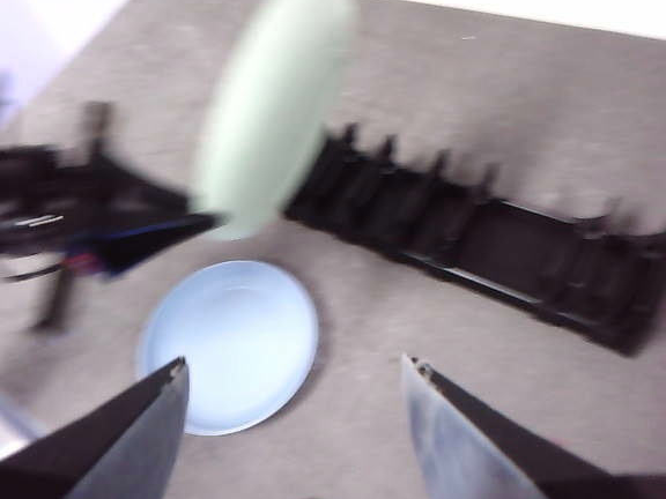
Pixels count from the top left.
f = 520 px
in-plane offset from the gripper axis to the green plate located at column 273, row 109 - Left 2.3cm; up 4.4cm.
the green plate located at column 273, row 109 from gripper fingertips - 28.9cm.
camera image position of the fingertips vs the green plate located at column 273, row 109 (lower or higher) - Lower.
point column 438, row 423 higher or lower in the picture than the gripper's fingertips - Lower.
